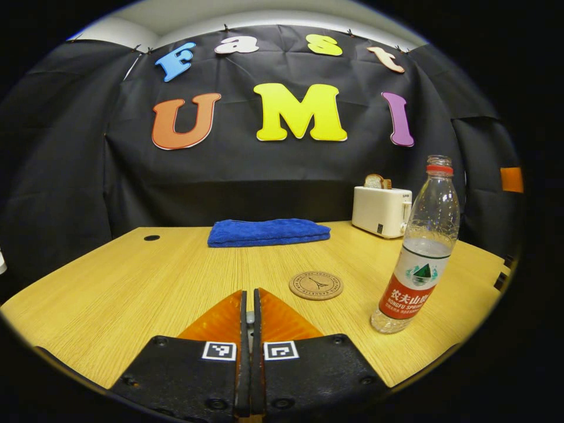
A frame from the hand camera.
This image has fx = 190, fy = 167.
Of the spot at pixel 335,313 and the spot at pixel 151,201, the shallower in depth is the spot at pixel 335,313.
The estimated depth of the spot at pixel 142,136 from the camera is 572 mm.
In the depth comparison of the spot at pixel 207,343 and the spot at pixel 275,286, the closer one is the spot at pixel 207,343.
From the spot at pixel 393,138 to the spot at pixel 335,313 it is 754 mm.
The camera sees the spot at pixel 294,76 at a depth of 601 mm.
